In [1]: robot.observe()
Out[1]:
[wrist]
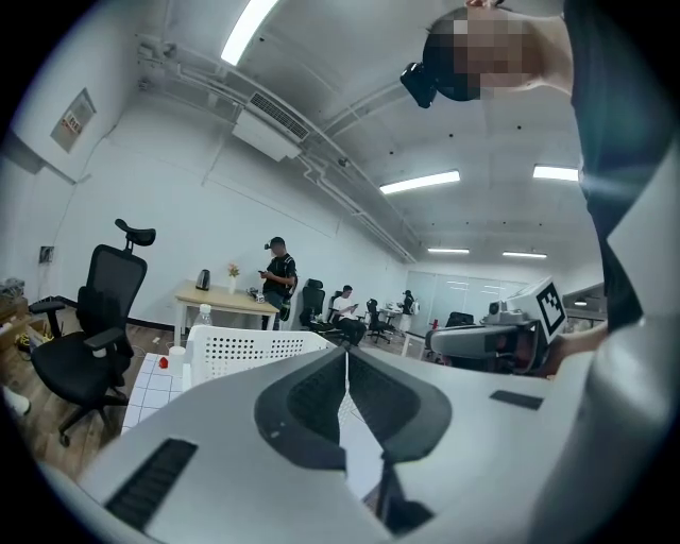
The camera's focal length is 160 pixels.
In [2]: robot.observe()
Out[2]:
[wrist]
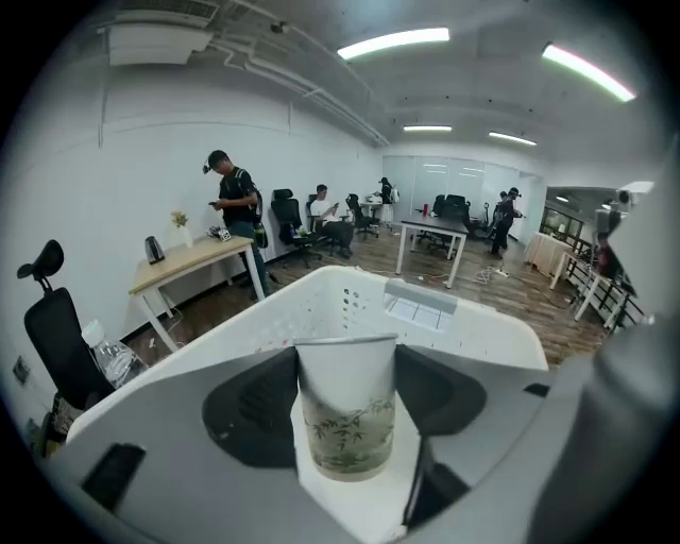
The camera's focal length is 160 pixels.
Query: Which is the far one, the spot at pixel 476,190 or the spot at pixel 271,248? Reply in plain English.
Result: I'd go with the spot at pixel 476,190.
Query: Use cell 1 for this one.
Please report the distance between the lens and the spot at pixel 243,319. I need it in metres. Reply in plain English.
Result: Estimated at 2.17 m.
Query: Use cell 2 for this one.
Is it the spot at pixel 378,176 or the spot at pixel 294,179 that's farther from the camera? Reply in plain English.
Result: The spot at pixel 378,176.
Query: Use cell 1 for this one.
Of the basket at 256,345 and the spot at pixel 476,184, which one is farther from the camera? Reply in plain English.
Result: The spot at pixel 476,184 is further.
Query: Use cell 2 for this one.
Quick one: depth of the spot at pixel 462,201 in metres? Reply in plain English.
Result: 2.13 m from the camera.
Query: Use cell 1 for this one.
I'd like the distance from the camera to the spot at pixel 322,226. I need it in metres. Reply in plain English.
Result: Looks like 3.15 m.
